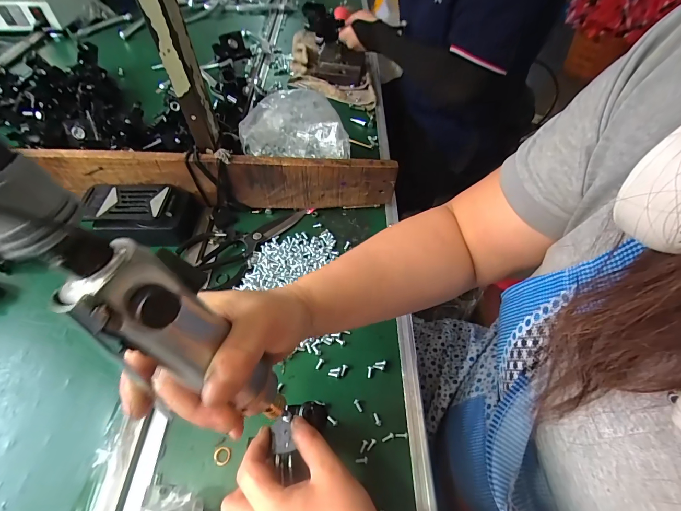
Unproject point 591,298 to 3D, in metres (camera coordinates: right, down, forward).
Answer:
(0.144, 0.025, 0.192)

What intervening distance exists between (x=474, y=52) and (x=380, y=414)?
62.3cm

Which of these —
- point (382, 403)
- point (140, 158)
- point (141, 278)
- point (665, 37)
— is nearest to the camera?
point (141, 278)

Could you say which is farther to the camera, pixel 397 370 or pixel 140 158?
pixel 140 158

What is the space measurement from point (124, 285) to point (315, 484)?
0.191 metres

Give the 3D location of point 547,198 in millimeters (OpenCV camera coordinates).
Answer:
(148, -41, 240)

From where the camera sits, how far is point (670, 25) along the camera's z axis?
0.593 feet

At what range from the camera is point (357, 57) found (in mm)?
843

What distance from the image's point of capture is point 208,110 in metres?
0.435

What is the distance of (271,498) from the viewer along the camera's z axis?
23.1 centimetres

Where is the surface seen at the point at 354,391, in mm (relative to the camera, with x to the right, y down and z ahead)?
(15, 146, 362)

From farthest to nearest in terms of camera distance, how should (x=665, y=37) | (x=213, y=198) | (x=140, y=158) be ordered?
1. (x=213, y=198)
2. (x=140, y=158)
3. (x=665, y=37)

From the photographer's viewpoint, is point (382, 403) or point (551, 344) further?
point (382, 403)

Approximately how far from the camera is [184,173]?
0.467 metres

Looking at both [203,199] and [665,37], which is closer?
[665,37]

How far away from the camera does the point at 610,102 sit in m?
0.195

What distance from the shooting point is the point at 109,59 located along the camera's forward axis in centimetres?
99.8

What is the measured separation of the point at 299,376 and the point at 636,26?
2573 millimetres

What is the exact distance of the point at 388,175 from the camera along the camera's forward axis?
0.462m

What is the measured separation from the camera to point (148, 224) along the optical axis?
1.476 ft

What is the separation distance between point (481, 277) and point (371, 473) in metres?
0.211

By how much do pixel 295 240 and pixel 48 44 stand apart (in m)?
1.160

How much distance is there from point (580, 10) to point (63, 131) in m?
2.573
